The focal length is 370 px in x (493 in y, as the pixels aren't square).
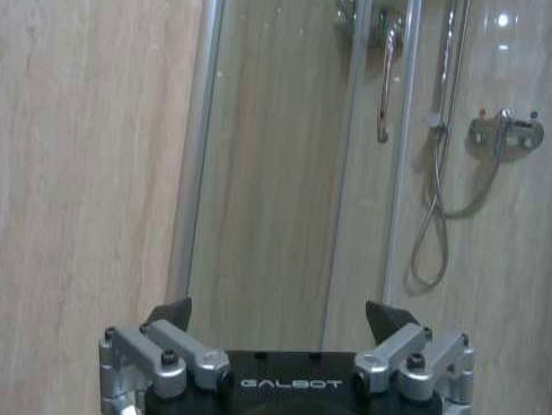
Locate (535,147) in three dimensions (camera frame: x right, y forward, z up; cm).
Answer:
(82.0, 120.8, 14.3)

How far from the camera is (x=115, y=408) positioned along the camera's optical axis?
0.588ft

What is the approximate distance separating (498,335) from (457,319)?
0.457ft

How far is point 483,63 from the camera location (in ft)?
4.269

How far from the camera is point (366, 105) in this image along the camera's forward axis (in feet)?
2.206

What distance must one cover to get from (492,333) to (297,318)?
846mm

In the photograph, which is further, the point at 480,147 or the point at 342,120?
the point at 480,147

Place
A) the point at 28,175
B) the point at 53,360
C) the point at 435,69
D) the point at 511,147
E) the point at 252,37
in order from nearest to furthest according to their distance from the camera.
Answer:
the point at 28,175
the point at 53,360
the point at 252,37
the point at 511,147
the point at 435,69

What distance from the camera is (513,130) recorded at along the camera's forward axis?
4.008 feet

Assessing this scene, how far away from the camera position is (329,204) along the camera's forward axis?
0.693 meters

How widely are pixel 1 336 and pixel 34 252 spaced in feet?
0.358

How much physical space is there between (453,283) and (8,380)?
4.102 feet

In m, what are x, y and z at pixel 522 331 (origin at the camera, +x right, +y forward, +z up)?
(0.757, 1.191, -0.286)

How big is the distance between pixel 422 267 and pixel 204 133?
0.893 m

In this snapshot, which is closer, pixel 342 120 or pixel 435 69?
pixel 342 120

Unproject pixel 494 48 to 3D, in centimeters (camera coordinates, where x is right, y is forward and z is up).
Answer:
(74.6, 128.8, 40.9)

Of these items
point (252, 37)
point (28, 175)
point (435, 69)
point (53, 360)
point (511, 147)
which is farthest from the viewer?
point (435, 69)

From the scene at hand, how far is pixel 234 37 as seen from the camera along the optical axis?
836 mm

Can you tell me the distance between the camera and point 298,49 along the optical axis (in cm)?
75.1

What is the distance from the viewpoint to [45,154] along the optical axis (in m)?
0.610

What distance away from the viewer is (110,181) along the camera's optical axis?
0.711m

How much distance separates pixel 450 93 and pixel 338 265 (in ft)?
3.022

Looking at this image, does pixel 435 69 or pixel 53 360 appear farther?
pixel 435 69
